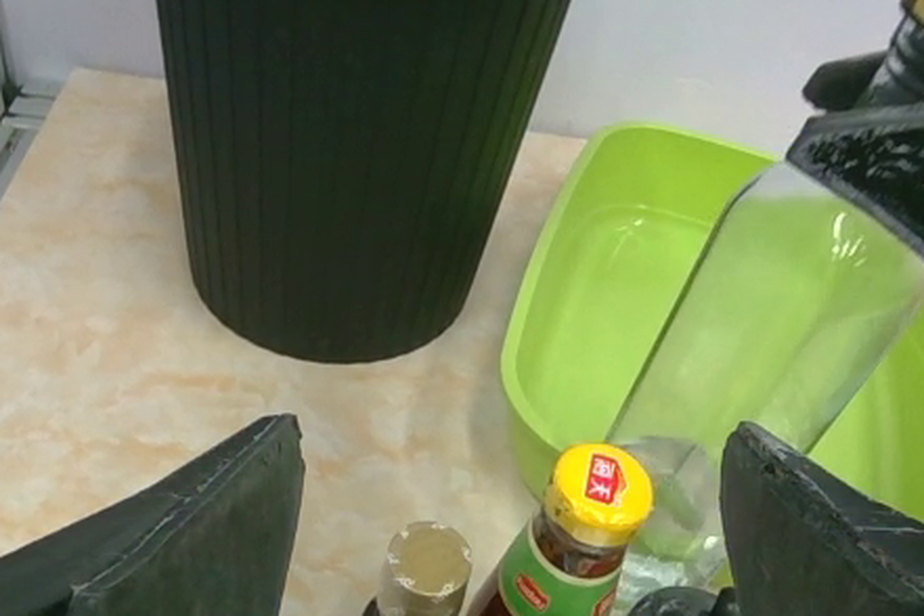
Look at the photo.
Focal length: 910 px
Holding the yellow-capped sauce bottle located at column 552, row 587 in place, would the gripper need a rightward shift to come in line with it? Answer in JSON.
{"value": true}
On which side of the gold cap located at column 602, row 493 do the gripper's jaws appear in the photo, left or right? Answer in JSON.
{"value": "left"}
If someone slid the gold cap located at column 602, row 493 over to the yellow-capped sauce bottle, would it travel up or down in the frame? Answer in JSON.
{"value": "down"}
